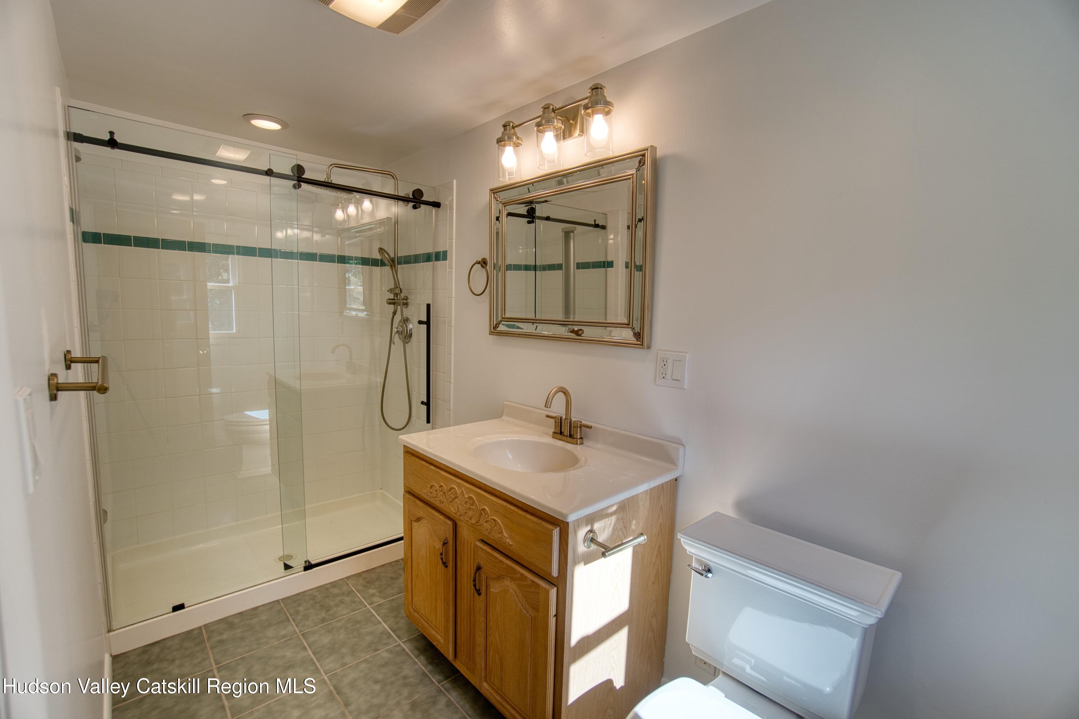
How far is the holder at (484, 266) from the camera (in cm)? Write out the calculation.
Opposite edges: (478, 259), (478, 296)
Actual span ≈ 18.5 cm
Apparent span = 296 − 259 = 37 px
Focal length ≈ 450 px
Depth = focal length × actual span / apparent span = 450 × 18.5 / 37 = 225.0 cm
